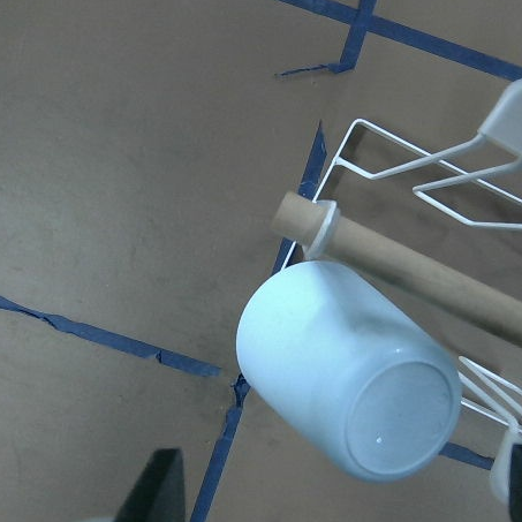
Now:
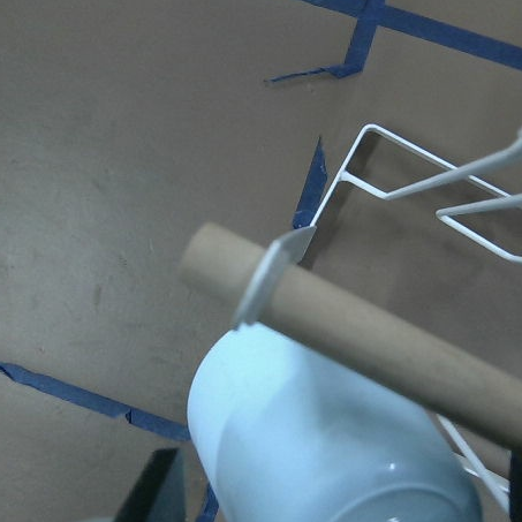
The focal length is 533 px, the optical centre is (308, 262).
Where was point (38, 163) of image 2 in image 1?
[80, 141]
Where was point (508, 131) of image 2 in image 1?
[468, 122]
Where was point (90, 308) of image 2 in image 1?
[125, 265]
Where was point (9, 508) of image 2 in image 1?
[51, 441]
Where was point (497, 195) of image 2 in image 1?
[459, 174]
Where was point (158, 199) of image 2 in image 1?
[185, 173]
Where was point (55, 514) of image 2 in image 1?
[93, 443]
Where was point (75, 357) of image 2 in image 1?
[112, 307]
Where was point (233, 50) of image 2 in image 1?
[249, 49]
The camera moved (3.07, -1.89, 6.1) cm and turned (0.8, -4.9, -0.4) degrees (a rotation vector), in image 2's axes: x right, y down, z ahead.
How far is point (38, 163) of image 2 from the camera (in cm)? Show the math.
Match in image 1: (80, 141)
Lens distortion: small
Without the rotation = (80, 141) rotated by (-0.8, 4.9, 0.4) degrees = (134, 151)
Parallax in x = 134 − 38 = 96 px
Pixels from centre = 134 − 308 = -174 px
Depth = (focal length × move right − pixels from centre × move ahead) ÷ parallax = (533 × 3.07 − (-174) × 6.1) ÷ 96 = (1636.31 − (-1061.4)) ÷ 96 = 2697.71 ÷ 96 = 28.1 cm
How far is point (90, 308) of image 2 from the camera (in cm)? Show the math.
Match in image 1: (125, 265)
Lens distortion: small
Without the rotation = (125, 265) rotated by (-0.8, 4.9, 0.4) degrees = (175, 271)
Parallax in x = 175 − 90 = 85 px
Pixels from centre = 175 − 308 = -133 px
Depth = (focal length × move right − pixels from centre × move ahead) ÷ parallax = (533 × 3.07 − (-133) × 6.1) ÷ 85 = (1636.31 − (-811.3)) ÷ 85 = 2447.61 ÷ 85 = 28.8 cm
